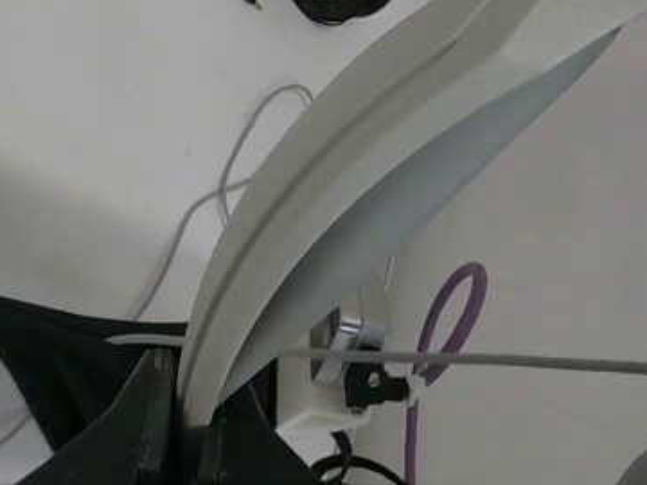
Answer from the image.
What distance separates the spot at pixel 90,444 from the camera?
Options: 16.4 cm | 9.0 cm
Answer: 9.0 cm
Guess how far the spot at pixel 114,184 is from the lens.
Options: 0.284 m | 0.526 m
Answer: 0.526 m
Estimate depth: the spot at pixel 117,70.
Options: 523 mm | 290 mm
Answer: 523 mm
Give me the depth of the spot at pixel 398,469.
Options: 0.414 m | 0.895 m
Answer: 0.895 m
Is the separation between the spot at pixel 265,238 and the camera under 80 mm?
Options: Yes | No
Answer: No
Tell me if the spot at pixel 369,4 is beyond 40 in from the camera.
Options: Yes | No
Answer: No
